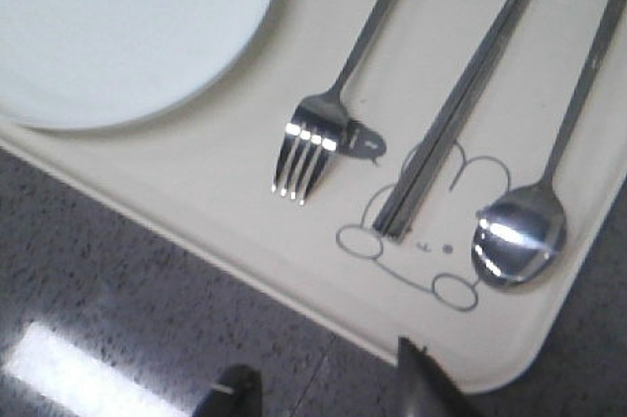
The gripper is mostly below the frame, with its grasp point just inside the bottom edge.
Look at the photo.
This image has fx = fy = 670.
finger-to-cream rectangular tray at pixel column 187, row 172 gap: 21 centimetres.
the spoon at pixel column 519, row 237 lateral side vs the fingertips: Right.
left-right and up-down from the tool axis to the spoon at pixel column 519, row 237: 8 centimetres right, 3 centimetres down.
